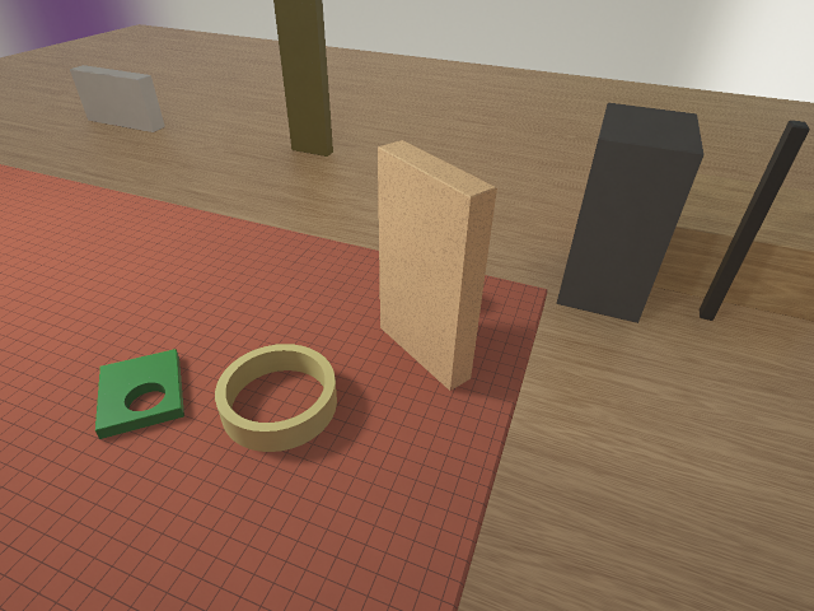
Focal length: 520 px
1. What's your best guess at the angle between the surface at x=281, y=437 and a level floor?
90°
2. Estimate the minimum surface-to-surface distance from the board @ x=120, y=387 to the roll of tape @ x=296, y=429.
28 mm
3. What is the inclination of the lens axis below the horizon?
38°
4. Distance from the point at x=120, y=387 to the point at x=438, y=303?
263 mm
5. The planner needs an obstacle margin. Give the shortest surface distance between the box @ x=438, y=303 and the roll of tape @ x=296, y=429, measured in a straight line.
74 mm
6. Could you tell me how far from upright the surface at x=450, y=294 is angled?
0°
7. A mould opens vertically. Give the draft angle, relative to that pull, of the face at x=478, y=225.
0°
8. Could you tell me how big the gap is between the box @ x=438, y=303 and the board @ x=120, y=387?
180 mm
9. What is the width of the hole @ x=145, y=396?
30 mm
